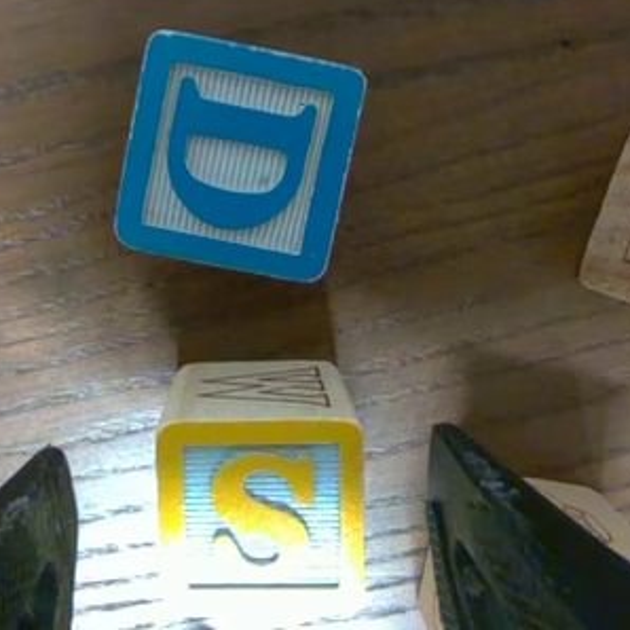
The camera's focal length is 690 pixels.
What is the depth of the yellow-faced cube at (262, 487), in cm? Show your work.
True size ~ 2.9 cm
Edge pixels: (159, 487), (362, 487)
Size in pixels = 362 - 159 = 203 px
Depth = focal length * true size / size in pixels = 690 * 2.9 / 203 = 9.9 cm
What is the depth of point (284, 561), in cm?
9.9
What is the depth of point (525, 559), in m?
0.065
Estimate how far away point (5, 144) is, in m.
0.125
